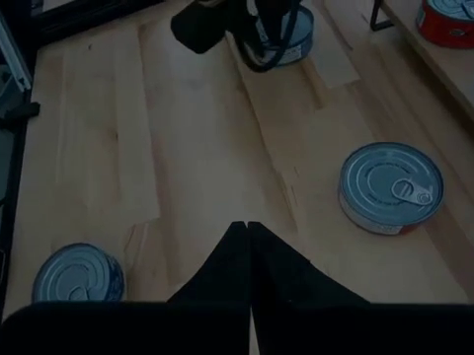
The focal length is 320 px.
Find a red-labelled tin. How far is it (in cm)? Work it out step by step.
Pixel: (387, 187)
Edge pixels: (391, 142), (391, 235)
Span in the image = 235 - 142 = 93 px
Real span ~ 8.8 cm
Depth = focal length * real span / span in the image = 320 * 8.8 / 93 = 30.3 cm
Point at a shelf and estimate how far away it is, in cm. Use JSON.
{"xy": [459, 80], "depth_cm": 30.8}
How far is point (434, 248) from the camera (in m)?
0.283
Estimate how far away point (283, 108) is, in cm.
39.5
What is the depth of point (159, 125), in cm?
42.8
